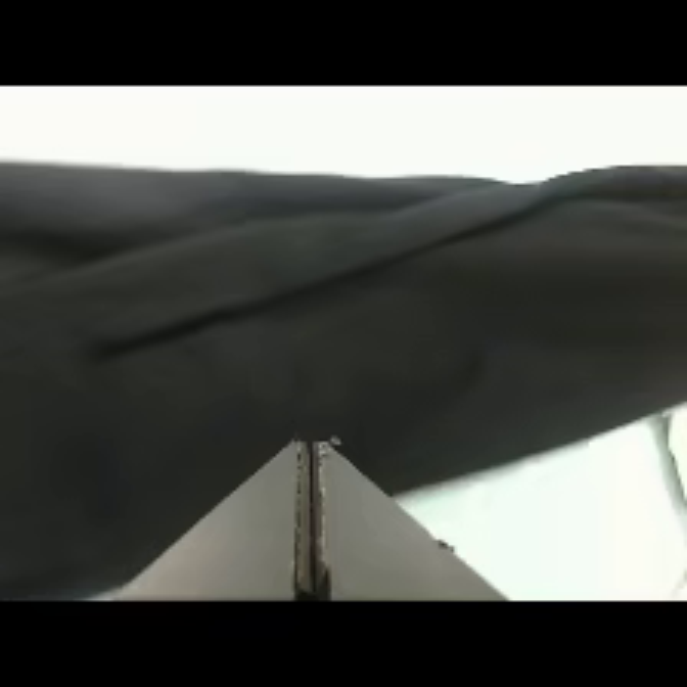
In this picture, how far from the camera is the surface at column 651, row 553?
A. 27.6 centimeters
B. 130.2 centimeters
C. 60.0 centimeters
C
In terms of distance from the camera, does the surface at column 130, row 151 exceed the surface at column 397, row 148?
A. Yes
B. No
B
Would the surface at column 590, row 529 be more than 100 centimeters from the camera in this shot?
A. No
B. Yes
A
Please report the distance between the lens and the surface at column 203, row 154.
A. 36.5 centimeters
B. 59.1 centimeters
A
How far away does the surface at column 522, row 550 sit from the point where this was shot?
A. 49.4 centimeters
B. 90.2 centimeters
A
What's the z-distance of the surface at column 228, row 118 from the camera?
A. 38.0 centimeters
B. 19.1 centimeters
A
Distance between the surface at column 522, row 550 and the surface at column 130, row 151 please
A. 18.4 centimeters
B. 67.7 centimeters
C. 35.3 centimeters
C
